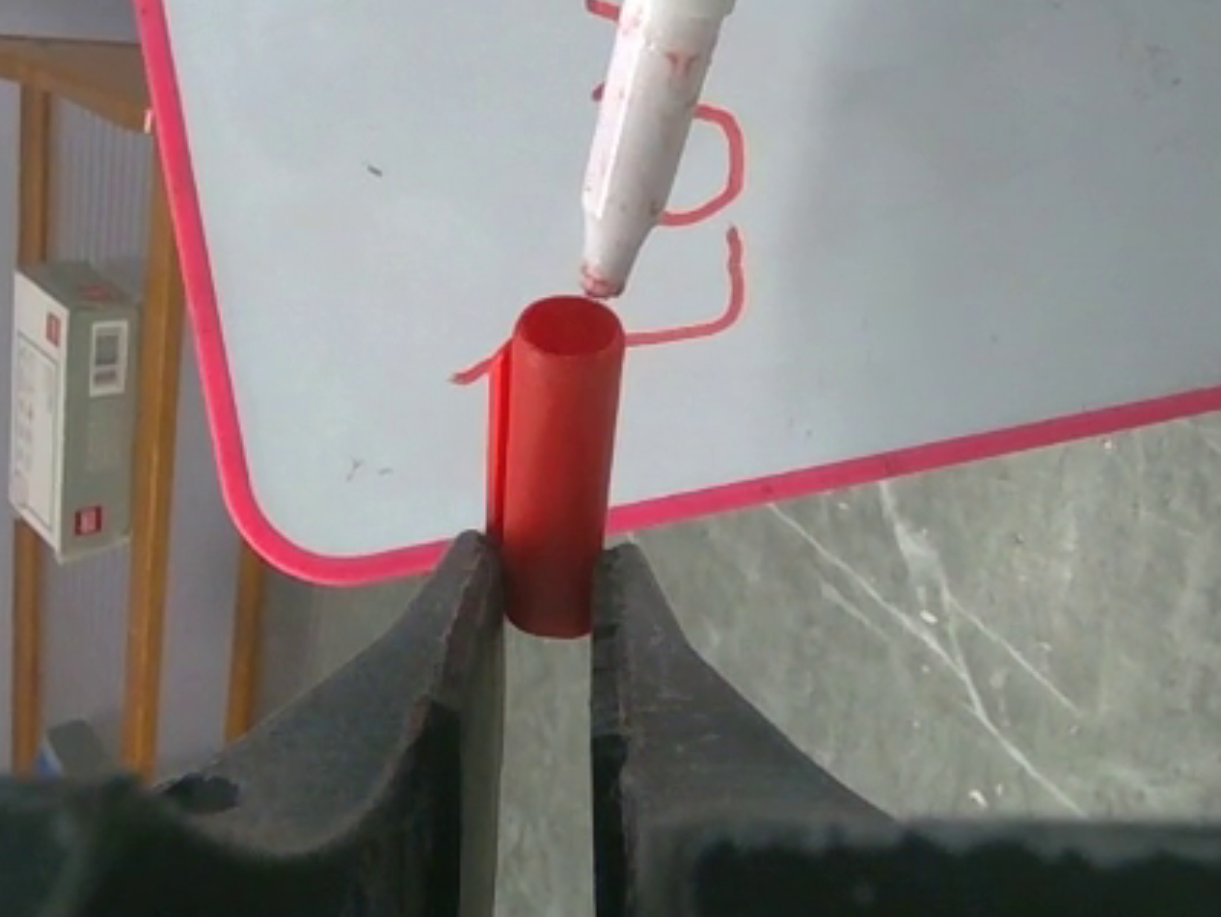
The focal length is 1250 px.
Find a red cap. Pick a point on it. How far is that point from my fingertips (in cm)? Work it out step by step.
Where the fingertips would meet: at (561, 545), depth ~ 14.9 cm
Red cap: at (562, 464), depth ~ 12.4 cm
Ahead = object depth - fingertip depth = 12.4 - 14.9 = -2.5 cm
Right of the fingertips ~ 0.1 cm
Down from the fingertips ~ -1.1 cm
Total distance = sqrt(ahead**2 + right**2 + down**2) = sqrt((-2.5)**2 + 0.1**2 + (-1.1)**2) = 2.7 cm
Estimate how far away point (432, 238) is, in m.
0.276
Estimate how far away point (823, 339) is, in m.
0.287
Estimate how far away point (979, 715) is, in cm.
45.0
